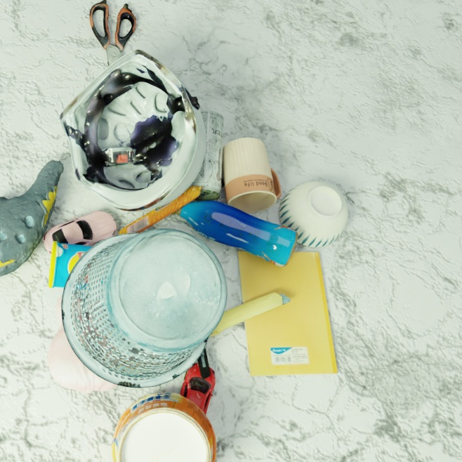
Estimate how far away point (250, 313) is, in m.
1.011
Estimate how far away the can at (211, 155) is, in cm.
109.1
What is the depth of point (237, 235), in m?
1.026
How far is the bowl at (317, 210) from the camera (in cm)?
109.9
